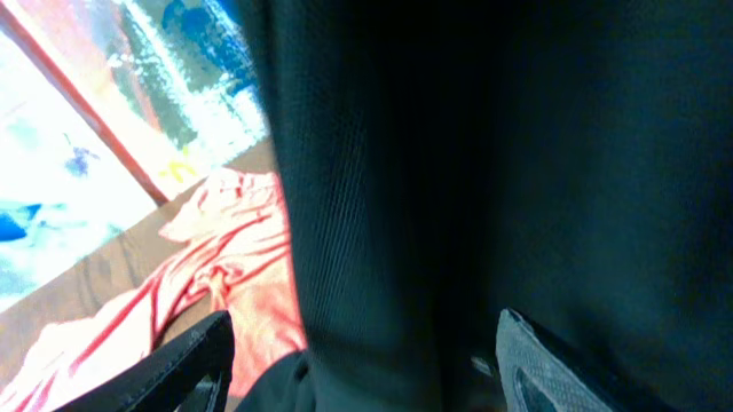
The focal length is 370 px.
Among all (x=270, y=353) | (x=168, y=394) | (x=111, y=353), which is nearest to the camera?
(x=168, y=394)

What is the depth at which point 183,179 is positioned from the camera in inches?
30.39

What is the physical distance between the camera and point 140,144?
2.293ft

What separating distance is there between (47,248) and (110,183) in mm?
162

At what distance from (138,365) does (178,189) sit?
791 mm

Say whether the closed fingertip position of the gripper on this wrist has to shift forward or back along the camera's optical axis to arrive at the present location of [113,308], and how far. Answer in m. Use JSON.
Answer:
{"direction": "forward", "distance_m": 0.433}

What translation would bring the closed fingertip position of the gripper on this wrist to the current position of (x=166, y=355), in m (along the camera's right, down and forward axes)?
(-0.037, -0.006, -0.025)

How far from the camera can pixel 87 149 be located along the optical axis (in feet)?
2.14

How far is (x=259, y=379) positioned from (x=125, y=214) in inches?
20.46

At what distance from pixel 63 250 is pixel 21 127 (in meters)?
0.23

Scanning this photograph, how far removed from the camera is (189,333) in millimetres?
79

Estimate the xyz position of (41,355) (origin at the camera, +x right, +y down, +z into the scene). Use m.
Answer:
(-0.445, 0.209, 0.510)

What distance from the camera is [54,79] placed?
23.19 inches

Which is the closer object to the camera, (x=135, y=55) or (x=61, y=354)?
(x=61, y=354)

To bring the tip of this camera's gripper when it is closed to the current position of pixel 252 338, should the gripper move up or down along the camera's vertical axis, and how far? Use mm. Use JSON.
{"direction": "down", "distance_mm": 127}

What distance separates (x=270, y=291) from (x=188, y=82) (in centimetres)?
45.8

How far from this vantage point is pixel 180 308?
515mm

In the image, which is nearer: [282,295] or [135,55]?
[282,295]

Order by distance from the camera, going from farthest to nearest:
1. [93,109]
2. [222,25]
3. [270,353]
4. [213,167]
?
[213,167]
[222,25]
[93,109]
[270,353]

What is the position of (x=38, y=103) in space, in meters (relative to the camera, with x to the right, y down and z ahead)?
(-0.520, -0.162, 0.589)

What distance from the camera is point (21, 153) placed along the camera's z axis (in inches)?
23.71

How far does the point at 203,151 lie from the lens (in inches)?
30.49

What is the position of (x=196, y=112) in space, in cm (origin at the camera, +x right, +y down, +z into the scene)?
(-33.1, -18.3, 73.6)

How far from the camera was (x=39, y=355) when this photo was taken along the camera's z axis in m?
0.51

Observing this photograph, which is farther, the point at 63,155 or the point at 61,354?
the point at 63,155

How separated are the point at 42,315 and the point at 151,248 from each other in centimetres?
19.2

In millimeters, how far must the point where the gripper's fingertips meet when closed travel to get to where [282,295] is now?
412
